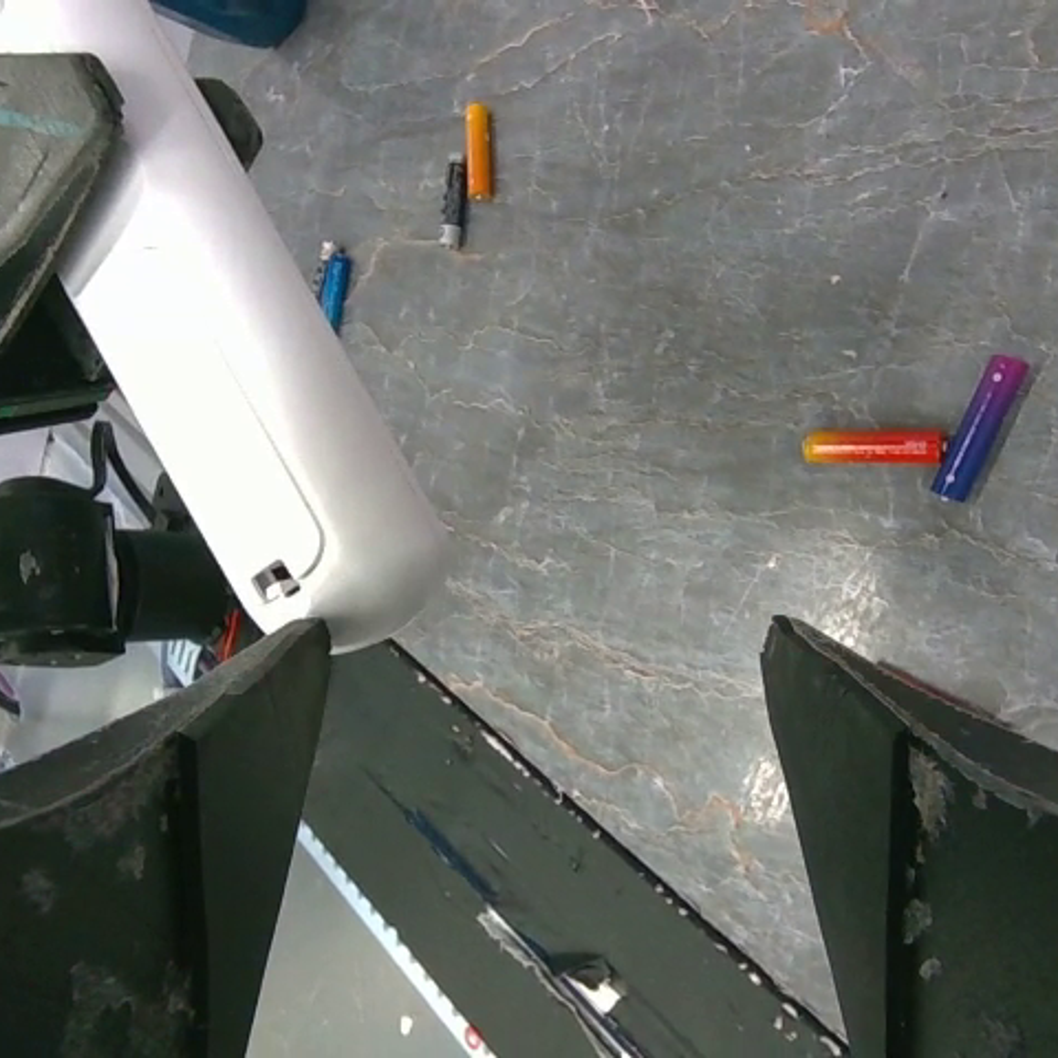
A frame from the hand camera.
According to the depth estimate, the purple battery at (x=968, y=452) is ten inches from the camera.
